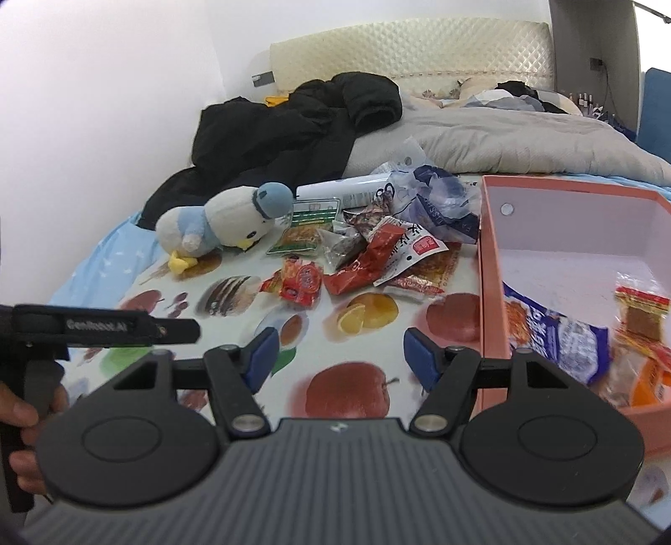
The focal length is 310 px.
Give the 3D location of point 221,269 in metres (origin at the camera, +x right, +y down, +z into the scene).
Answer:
(-0.207, 0.015, 0.511)

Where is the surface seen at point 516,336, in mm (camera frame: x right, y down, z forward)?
(153, 66, 236)

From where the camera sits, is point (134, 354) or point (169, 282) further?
point (169, 282)

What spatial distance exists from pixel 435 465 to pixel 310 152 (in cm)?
71.5

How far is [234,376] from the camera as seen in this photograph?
0.075 meters

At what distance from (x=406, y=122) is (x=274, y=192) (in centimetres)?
43.2

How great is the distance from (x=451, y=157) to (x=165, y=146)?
1.559 meters

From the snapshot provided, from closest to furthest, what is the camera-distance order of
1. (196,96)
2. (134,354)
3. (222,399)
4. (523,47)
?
1. (222,399)
2. (134,354)
3. (523,47)
4. (196,96)

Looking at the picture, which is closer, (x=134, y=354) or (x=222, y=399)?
(x=222, y=399)

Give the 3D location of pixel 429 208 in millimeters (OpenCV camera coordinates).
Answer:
(126, -74, 427)

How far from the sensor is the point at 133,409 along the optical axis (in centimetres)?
5.2

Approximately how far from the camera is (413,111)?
0.816m

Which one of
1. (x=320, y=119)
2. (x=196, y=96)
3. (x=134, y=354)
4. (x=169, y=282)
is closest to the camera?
(x=134, y=354)

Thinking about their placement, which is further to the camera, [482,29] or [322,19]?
[322,19]

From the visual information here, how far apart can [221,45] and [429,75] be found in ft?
4.871

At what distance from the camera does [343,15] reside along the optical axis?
1.496m

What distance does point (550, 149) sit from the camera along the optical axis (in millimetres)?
574

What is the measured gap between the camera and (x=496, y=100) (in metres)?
0.991

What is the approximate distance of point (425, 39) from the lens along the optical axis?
142.7 cm

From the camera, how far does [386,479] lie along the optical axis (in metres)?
0.042

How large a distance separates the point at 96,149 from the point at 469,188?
150.7 cm

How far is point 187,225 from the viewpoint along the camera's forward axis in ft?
1.584

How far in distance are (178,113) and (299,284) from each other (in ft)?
5.716
